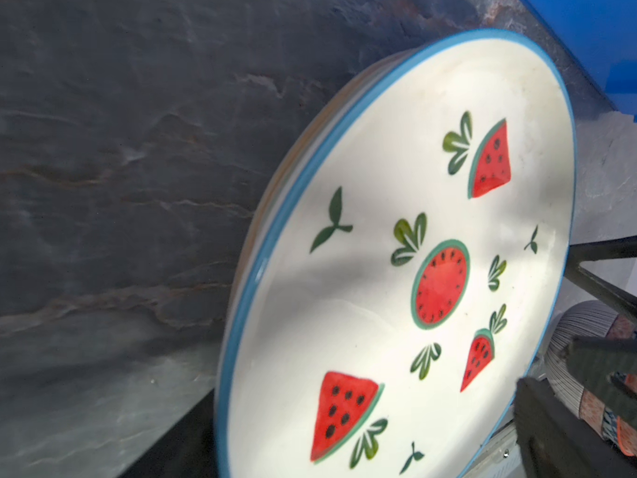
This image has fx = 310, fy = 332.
the spot at pixel (x=54, y=20)/the spot at pixel (x=527, y=157) closer to camera:
the spot at pixel (x=54, y=20)
the spot at pixel (x=547, y=235) depth (from camera):
17 centimeters
the spot at pixel (x=318, y=19) range from camera:
11 centimeters
